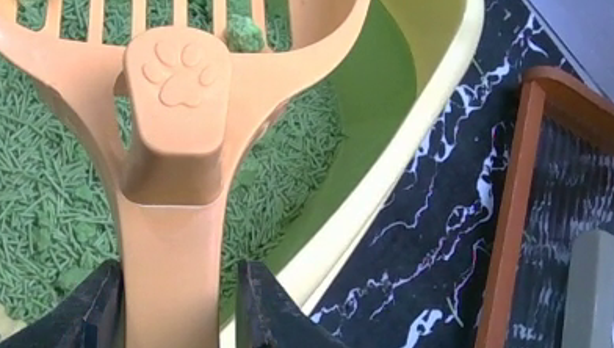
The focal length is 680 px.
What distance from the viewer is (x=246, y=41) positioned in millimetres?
171

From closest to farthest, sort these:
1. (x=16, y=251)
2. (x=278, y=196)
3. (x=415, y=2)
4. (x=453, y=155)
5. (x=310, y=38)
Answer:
(x=310, y=38) < (x=16, y=251) < (x=415, y=2) < (x=278, y=196) < (x=453, y=155)

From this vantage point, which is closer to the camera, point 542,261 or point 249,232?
point 249,232

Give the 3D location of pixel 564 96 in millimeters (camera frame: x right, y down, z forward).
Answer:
(198, -60, 562)

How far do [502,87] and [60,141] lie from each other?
1.202 feet

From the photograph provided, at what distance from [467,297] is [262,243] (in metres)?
0.17

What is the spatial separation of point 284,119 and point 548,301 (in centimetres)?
25.2

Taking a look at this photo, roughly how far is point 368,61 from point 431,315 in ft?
0.58

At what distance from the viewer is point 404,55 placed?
0.42 m

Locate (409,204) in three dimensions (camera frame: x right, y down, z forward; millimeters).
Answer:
(70, 22, 491)

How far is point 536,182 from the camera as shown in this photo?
55.6 cm

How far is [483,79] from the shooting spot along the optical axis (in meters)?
0.57

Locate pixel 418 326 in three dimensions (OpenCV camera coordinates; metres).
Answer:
(0.073, 0.102, 0.464)

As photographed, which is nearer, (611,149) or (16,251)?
(16,251)

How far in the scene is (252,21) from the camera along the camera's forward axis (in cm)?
17.5

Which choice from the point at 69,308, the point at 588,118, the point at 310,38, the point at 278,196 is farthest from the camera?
the point at 588,118

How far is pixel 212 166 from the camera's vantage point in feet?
0.39

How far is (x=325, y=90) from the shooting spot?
1.490 feet

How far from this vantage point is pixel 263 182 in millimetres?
404

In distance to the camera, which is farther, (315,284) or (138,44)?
(315,284)

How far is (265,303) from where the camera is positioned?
0.11m

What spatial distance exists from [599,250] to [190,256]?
455mm
